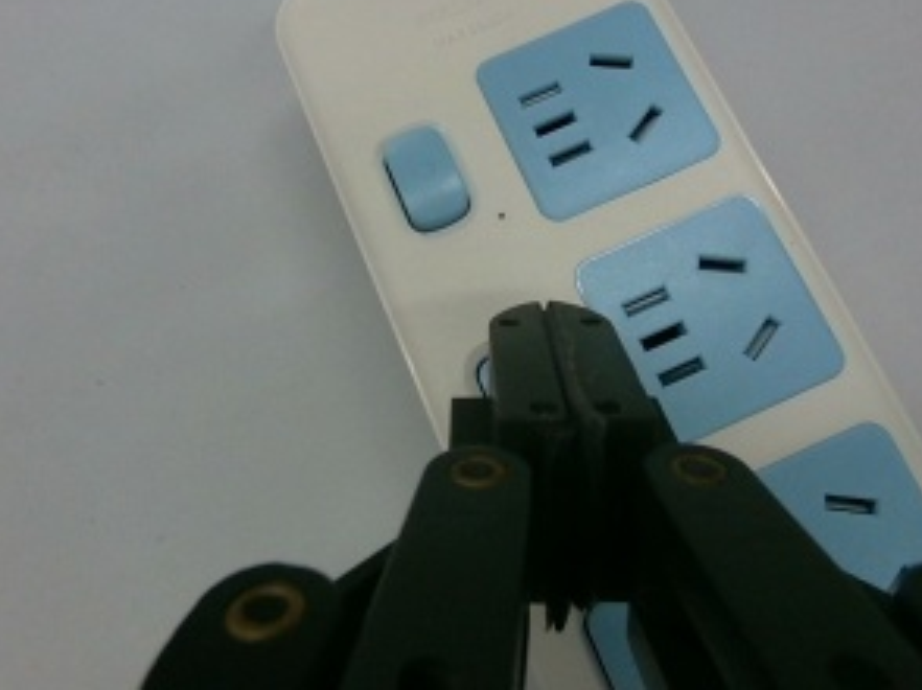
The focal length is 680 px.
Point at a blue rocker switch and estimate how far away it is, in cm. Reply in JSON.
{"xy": [424, 177], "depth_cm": 11.9}
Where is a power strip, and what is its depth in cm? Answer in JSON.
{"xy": [340, 45], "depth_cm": 12.8}
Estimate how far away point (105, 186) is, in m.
0.16
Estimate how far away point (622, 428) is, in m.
0.07
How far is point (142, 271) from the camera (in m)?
0.15
